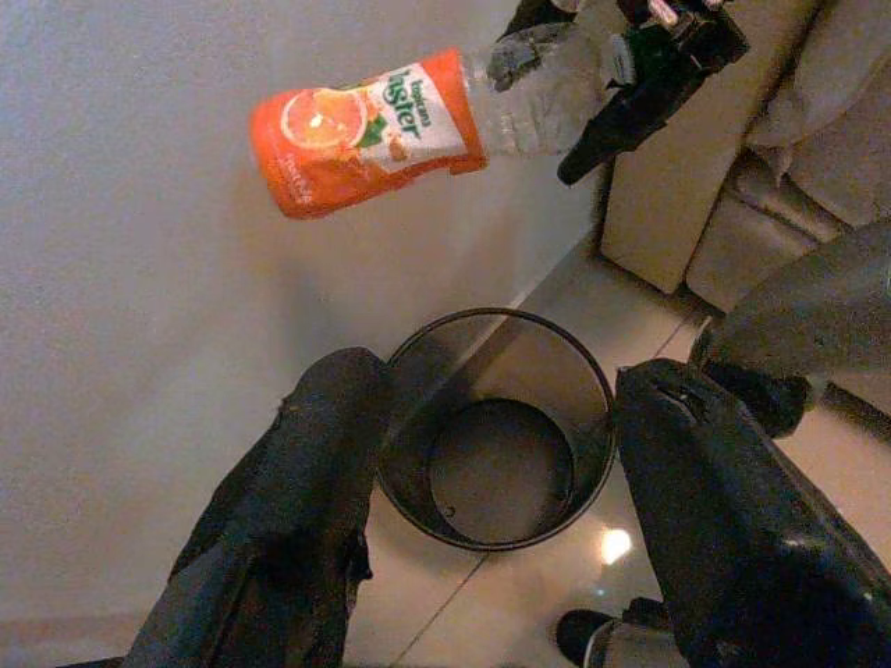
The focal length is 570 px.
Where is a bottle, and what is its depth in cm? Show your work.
Pixel: (332, 149)
Edges: (260, 165), (607, 74)
Apparent size = sqrt((607 - 260)^2 + (165 - 74)^2) = 359 px
True size: about 16.2 cm
Distance = focal length * true size / apparent size = 570 * 16.2 / 359 = 25.7 cm
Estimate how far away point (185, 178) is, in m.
0.307
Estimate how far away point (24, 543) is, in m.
0.367
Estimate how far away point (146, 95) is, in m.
0.267
